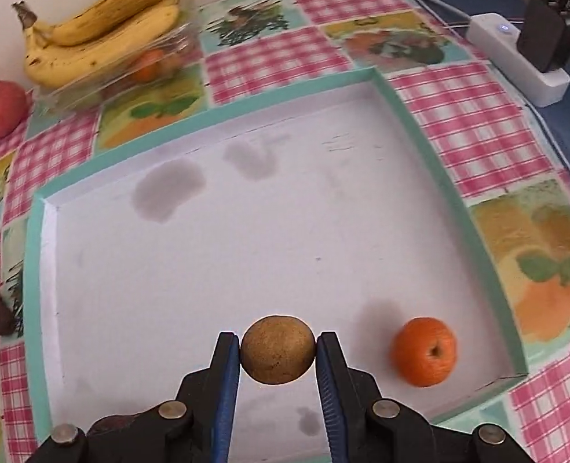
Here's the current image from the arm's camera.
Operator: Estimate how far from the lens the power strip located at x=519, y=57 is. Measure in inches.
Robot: Around 9.7 in.
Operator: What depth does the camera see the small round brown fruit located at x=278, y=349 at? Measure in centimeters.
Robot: Around 10.8 cm.
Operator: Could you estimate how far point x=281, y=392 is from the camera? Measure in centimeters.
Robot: Around 18.5 cm.
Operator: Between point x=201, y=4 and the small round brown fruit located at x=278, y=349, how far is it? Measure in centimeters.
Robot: Around 45.5 cm.
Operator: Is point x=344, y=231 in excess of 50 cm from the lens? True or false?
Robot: False.
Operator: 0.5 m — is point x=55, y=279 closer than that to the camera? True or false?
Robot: True.
